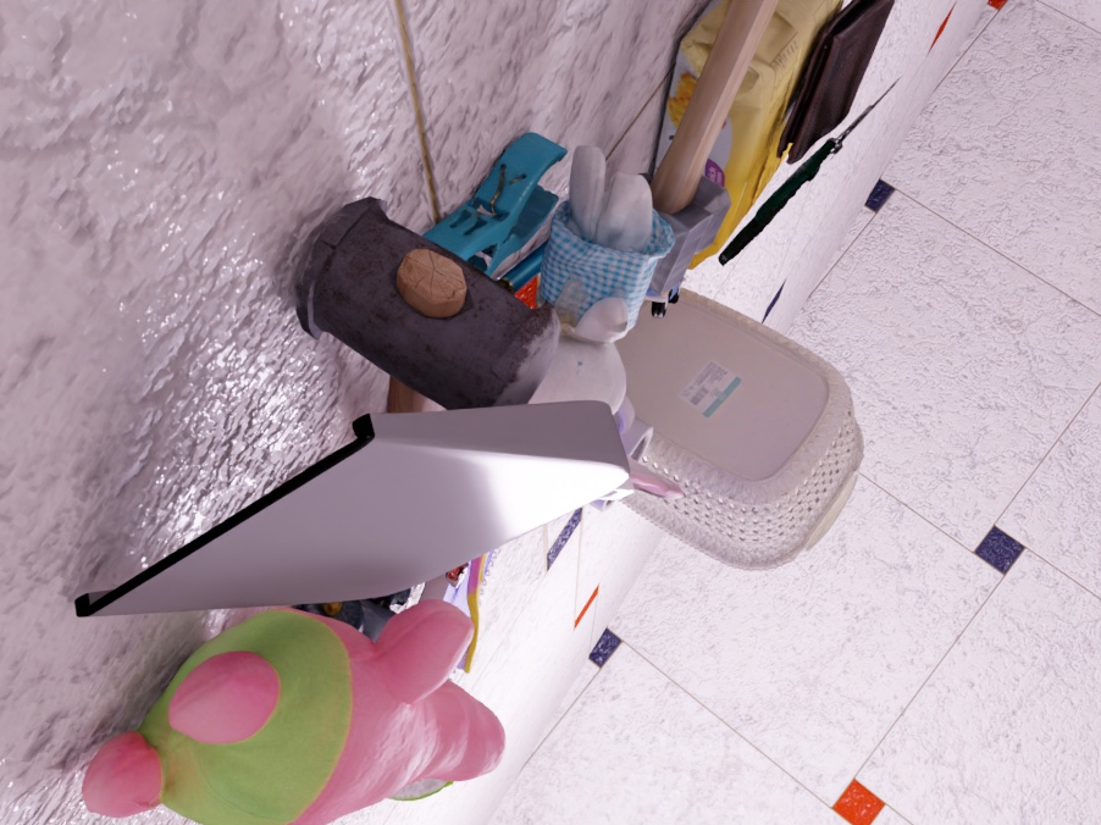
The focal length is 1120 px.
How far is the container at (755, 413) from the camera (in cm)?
94.0
